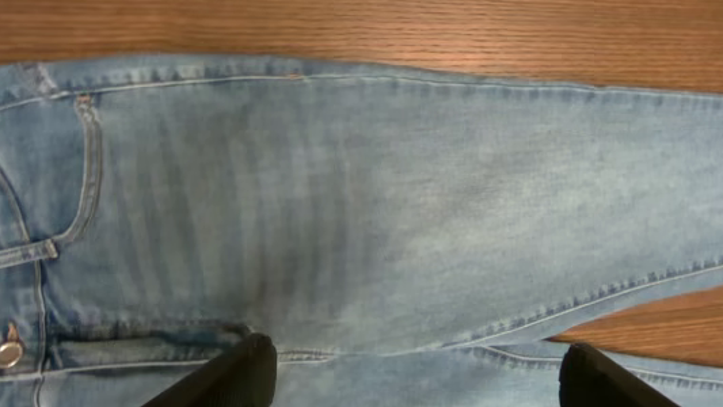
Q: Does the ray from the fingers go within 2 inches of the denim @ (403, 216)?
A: nope
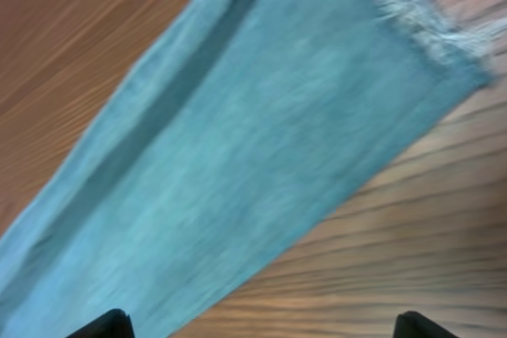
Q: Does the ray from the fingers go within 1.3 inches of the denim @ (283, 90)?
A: nope
